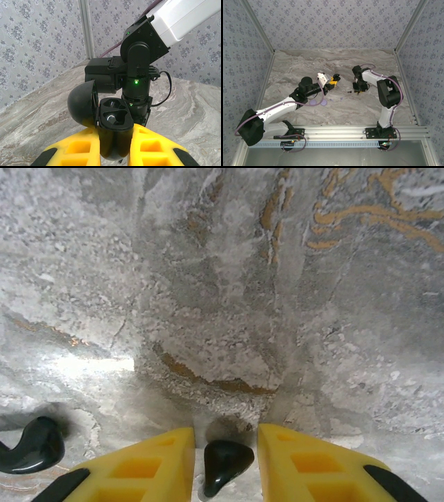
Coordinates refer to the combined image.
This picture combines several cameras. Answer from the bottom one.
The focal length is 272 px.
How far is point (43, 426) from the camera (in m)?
0.09
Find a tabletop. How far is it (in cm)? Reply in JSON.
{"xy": [209, 272], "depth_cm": 7.0}
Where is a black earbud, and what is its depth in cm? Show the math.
Pixel: (223, 463)
Edge pixels: (205, 468), (247, 469)
Size in the image = sqrt((247 - 205)^2 + (469 - 468)^2) = 42 px
True size: about 1.4 cm
Depth = focal length * true size / size in the image = 272 * 1.4 / 42 = 9.1 cm
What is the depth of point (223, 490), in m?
0.11
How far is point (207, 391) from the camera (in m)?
0.09
